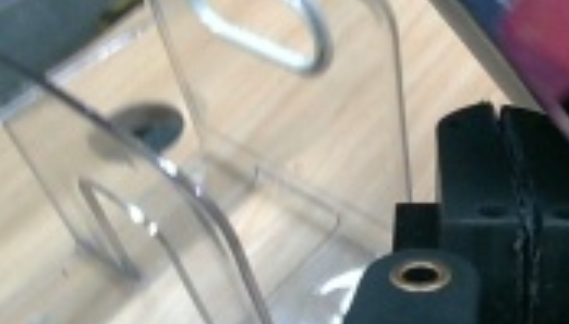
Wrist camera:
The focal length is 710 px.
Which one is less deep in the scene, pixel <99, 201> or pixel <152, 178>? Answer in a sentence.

The nearer to the camera, of pixel <99, 201> and pixel <152, 178>, is pixel <152, 178>.

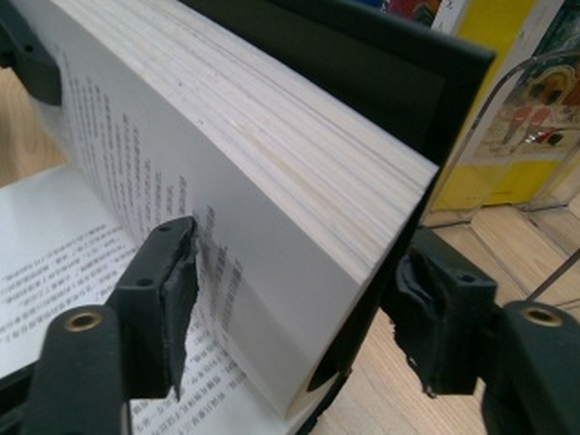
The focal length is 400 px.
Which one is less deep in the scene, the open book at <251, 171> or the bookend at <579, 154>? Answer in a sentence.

The nearer to the camera, of the open book at <251, 171> and the bookend at <579, 154>, is the open book.

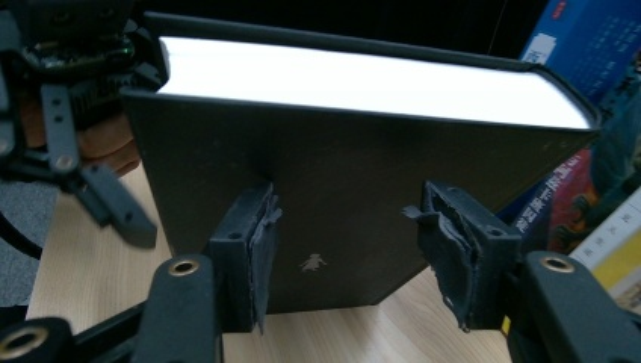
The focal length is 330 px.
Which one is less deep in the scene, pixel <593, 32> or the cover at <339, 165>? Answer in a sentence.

The nearer to the camera, of pixel <593, 32> and the cover at <339, 165>, is the cover at <339, 165>.

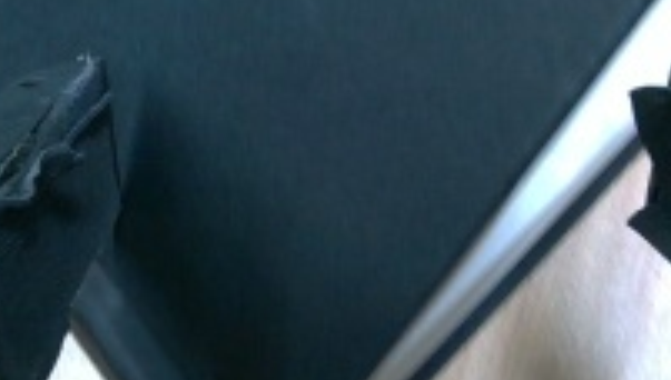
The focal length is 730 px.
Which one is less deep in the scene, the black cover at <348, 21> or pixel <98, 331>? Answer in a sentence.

The nearer to the camera, of the black cover at <348, 21> and pixel <98, 331>, is the black cover at <348, 21>.

